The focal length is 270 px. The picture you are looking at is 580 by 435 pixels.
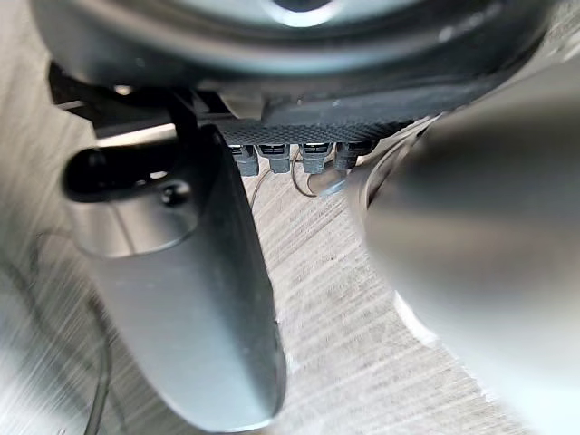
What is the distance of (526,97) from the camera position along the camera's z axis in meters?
0.093

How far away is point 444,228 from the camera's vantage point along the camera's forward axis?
0.284 feet

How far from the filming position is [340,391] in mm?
805

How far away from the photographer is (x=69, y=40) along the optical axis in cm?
4.1

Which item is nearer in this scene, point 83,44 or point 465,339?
point 83,44

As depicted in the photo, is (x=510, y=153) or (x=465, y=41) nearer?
(x=465, y=41)

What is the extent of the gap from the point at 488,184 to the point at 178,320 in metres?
0.091

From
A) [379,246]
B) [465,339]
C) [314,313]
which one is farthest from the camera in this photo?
[314,313]

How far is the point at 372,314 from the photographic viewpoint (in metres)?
0.692

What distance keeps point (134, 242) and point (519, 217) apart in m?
0.089

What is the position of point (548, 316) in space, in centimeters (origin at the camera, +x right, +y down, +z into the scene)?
(5.6, 2.1, 6.1)

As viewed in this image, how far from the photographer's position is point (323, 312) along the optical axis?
0.732 m

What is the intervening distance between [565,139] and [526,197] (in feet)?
0.068

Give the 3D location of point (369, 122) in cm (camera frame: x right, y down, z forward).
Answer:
(1.9, -2.5, 7.1)

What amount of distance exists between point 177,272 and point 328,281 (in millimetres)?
675

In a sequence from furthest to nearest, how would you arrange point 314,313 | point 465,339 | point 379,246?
point 314,313 > point 379,246 > point 465,339

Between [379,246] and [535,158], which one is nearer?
[535,158]

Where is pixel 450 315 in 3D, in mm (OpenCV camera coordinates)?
(45, 27, 80)

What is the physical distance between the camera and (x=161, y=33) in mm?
40

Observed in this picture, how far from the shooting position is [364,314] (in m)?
0.699

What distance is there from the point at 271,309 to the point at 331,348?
779 millimetres

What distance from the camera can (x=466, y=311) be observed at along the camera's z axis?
7.5cm
